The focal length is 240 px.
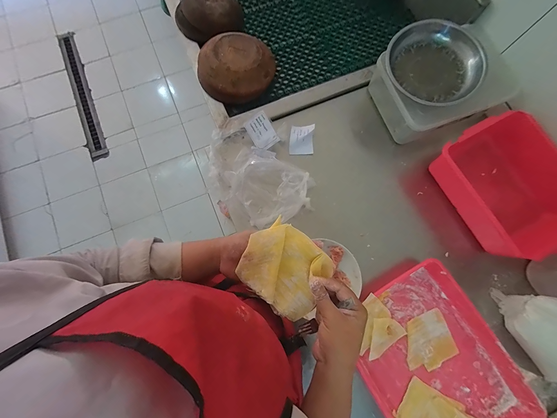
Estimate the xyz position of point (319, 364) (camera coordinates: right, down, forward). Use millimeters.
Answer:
(57, 213, 324)

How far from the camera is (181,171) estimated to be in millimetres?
1456

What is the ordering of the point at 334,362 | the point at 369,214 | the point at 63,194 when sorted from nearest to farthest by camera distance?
the point at 334,362, the point at 369,214, the point at 63,194

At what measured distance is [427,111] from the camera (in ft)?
1.76

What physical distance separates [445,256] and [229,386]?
0.58 m

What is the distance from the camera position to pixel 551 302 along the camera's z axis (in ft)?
1.56

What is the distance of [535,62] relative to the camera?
56.6cm

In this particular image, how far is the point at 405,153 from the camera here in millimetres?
625

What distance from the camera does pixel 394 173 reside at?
616 millimetres

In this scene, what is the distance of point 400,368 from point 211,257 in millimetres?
475

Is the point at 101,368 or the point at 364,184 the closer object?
the point at 101,368

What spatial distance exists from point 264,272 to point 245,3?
31.65 inches

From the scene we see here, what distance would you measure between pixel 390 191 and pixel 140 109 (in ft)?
5.29

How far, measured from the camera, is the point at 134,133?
1488 mm

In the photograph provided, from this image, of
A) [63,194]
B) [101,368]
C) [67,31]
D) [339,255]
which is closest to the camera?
[101,368]

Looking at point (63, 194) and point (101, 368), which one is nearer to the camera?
point (101, 368)

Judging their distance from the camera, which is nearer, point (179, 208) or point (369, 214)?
point (369, 214)

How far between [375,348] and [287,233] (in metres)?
0.35

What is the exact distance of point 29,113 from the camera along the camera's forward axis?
56.29 inches

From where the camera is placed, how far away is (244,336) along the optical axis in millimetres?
256

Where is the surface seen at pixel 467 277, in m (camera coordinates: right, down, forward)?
(0.447, 0.163, 0.557)

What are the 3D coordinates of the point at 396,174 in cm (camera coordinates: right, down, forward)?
(30.9, -9.0, 61.4)

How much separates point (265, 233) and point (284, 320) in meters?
0.19
